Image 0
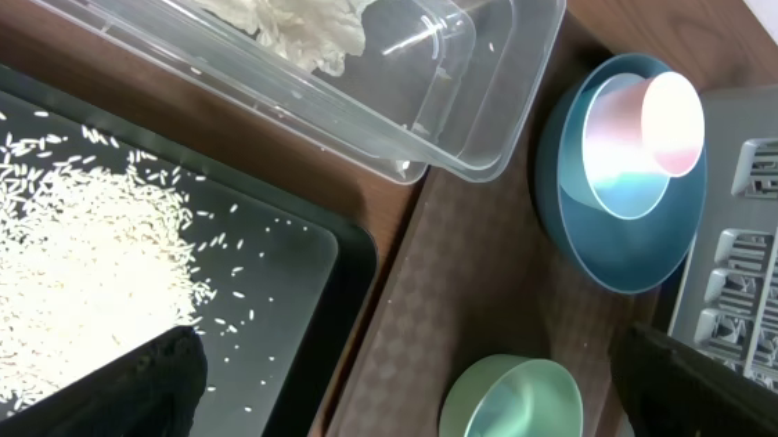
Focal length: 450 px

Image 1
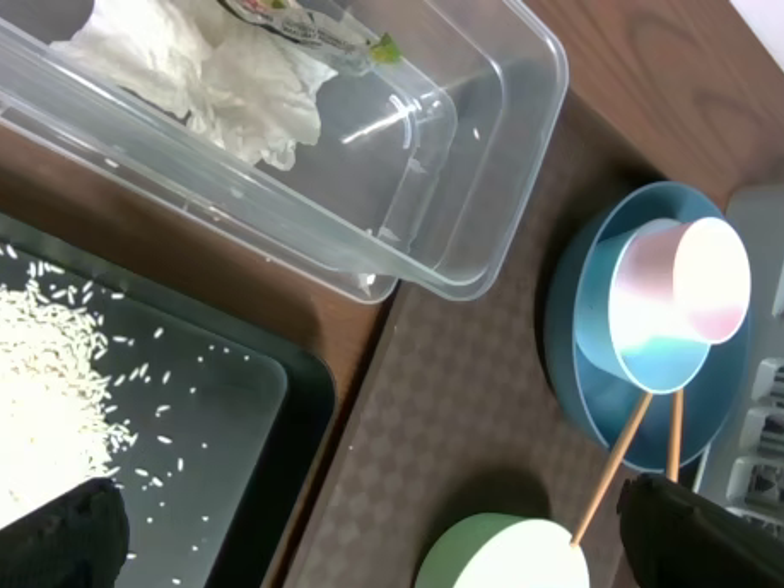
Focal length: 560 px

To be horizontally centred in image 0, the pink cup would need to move left.
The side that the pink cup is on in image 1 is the right.
